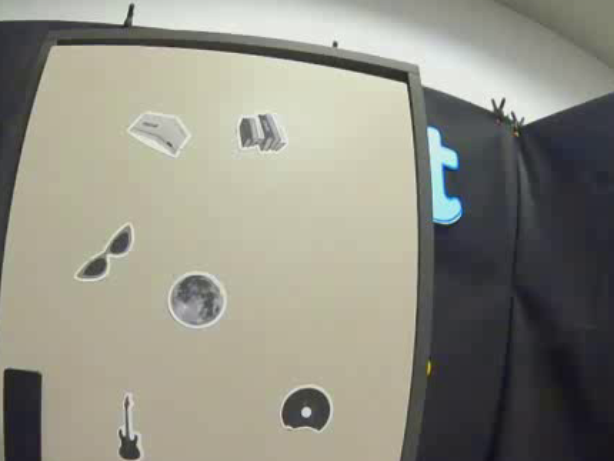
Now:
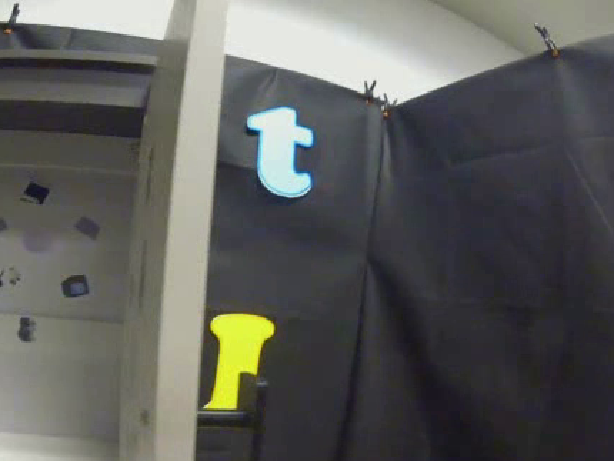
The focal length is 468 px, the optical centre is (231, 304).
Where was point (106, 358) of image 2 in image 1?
hidden
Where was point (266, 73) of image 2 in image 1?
hidden
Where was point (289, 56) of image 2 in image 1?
hidden
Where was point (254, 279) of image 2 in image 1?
hidden
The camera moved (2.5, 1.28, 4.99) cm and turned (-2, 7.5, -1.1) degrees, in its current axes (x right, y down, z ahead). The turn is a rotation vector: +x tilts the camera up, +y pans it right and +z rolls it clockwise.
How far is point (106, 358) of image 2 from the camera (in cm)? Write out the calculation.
Same point in image 1: hidden, so can't triangulate
Depth by eye ≈ 74.7 cm
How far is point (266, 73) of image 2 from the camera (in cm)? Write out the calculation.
Same point in image 1: hidden, so can't triangulate
Depth by eye ≈ 111.9 cm
